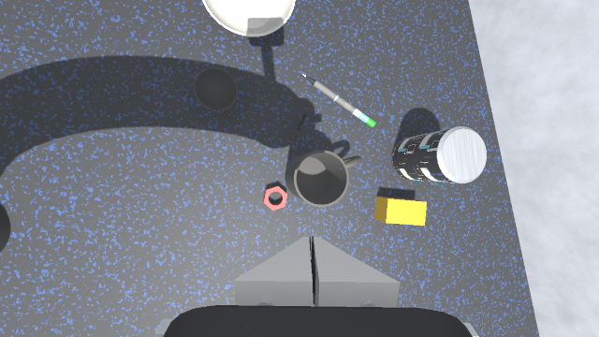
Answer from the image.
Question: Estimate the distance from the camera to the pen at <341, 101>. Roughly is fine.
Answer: 39 cm

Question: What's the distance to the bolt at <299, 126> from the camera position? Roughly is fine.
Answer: 38 cm

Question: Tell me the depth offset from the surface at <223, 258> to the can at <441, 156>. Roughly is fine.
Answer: -6 cm

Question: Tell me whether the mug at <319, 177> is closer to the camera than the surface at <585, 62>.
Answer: yes

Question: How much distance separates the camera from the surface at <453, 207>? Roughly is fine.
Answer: 44 cm

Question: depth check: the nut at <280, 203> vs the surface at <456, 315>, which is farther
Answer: the surface at <456, 315>

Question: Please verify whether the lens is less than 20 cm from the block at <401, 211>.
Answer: no

